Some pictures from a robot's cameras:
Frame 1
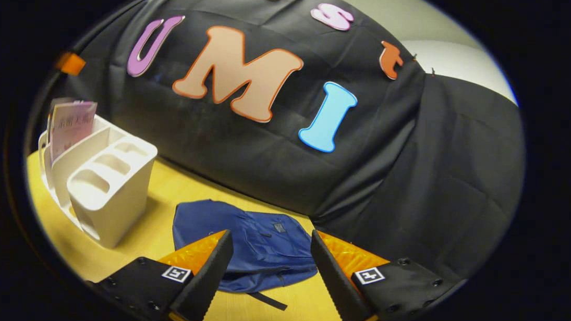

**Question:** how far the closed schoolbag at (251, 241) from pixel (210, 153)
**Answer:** Around 38.7 cm, point to point.

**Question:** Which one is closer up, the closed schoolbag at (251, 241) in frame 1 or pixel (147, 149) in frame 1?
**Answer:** That's pixel (147, 149) in frame 1.

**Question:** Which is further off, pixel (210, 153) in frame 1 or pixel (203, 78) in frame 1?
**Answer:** I think pixel (210, 153) in frame 1.

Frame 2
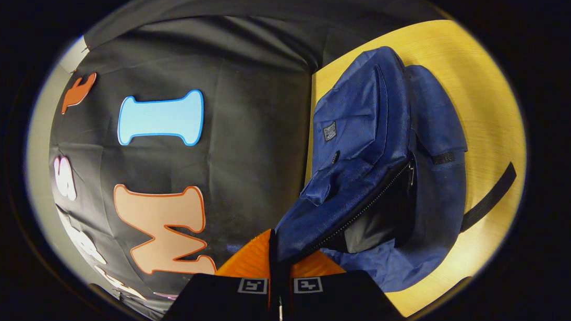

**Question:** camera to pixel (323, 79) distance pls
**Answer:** Somewhere near 49.6 cm.

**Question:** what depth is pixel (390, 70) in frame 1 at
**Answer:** About 65.7 cm.

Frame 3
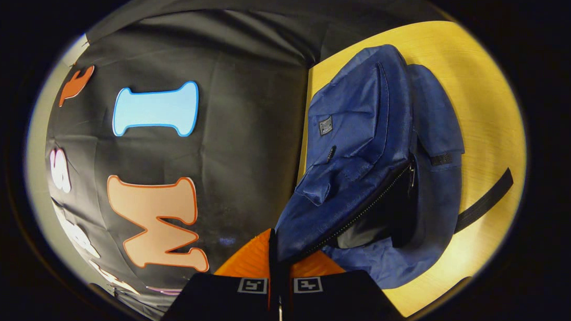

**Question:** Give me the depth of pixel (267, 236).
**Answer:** It's about 11.5 cm away.

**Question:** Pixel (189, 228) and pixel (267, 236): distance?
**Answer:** The distance is about 43.5 cm.

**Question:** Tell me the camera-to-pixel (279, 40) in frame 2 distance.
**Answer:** It's about 47.9 cm away.

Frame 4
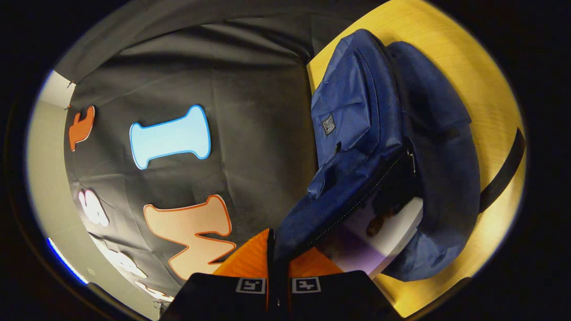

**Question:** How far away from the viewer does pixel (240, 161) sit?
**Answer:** Approximately 48.3 cm.

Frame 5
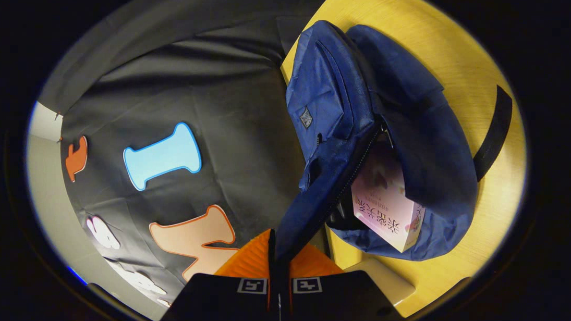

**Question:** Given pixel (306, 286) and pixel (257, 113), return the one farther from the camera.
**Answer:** Pixel (257, 113) is the more distant one.

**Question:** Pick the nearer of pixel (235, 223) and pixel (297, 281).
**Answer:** Pretty sure it's pixel (297, 281).

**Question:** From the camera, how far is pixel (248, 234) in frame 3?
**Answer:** That's 50.1 cm.

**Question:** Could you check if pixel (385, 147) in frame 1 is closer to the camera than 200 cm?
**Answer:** Yes

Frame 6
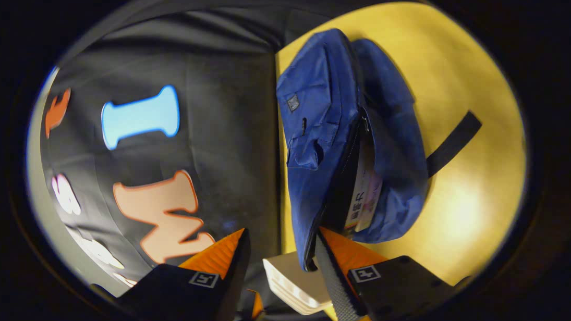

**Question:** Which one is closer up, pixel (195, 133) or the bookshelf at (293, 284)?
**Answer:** The bookshelf at (293, 284), I think.

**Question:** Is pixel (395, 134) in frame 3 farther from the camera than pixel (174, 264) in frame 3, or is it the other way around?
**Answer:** Farther: pixel (174, 264) in frame 3

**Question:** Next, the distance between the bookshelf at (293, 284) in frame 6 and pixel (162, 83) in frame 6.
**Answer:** About 76.6 cm.

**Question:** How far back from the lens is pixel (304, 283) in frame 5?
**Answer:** 6.0 cm, roughly.

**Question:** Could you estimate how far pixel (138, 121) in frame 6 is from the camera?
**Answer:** Looks like 36.6 cm.

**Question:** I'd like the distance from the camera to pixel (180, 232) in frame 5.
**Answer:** It's roughly 42.7 cm from the lens.

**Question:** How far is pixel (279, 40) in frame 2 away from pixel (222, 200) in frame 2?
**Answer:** Around 67.5 cm, point to point.

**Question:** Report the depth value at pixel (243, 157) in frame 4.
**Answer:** It's 48.4 cm away.

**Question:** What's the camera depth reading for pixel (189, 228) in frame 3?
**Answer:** The depth is 40.6 cm.

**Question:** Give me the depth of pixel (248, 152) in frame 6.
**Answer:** 55.0 cm, roughly.

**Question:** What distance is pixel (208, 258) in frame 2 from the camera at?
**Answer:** About 42.3 cm from the camera.

